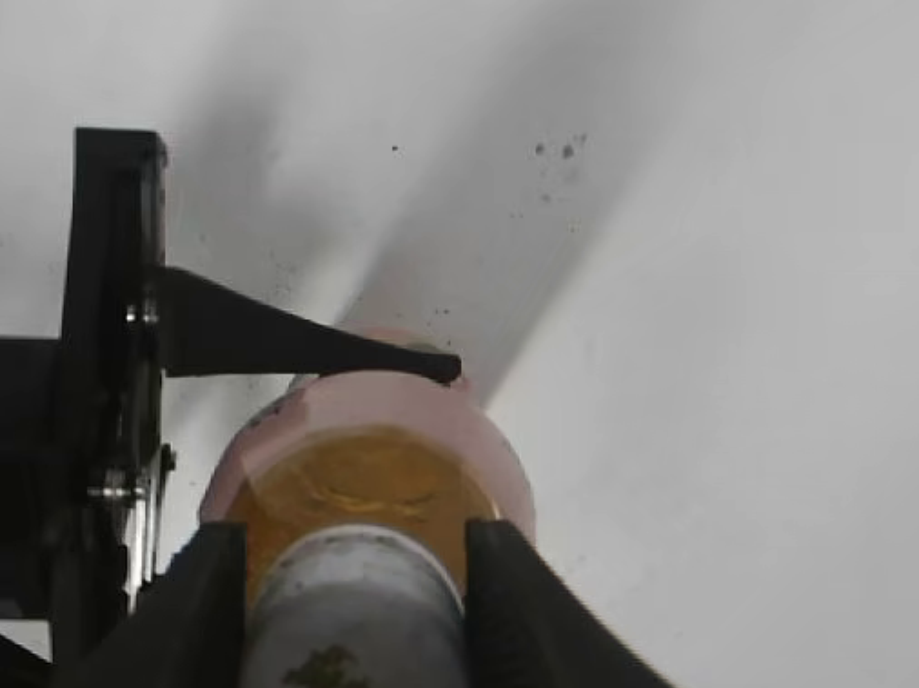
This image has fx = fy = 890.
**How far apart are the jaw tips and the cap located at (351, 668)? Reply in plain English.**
The cap located at (351, 668) is located 1.6 cm from the end effector's fingertips.

